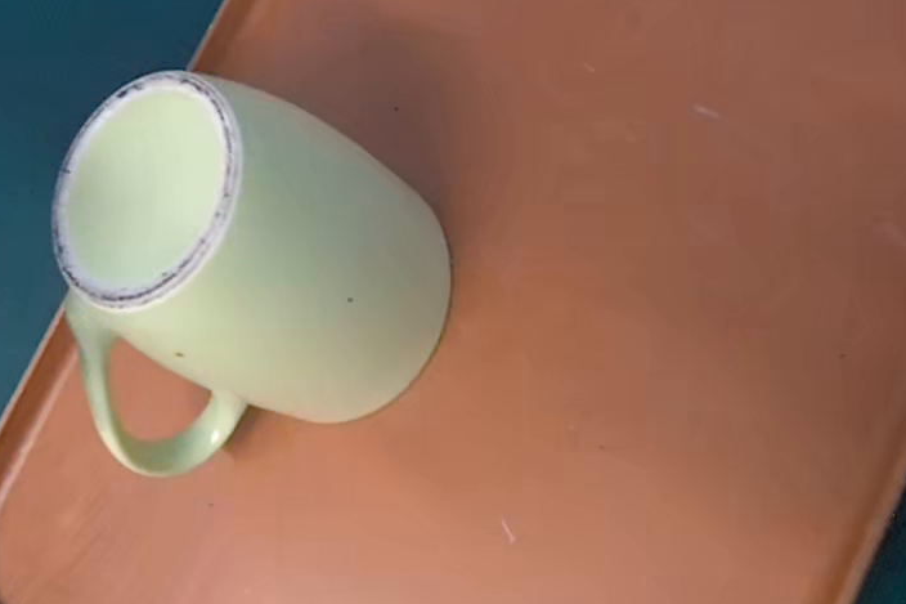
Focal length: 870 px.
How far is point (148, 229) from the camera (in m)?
0.22
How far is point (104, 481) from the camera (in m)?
0.32
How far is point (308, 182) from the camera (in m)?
0.23
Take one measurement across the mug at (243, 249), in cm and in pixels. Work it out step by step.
Real span ≈ 10.3 cm
Edge pixels: (189, 72), (296, 418)
Span in the image = √((296 − 189)² + (418 − 72)²) = 362 px
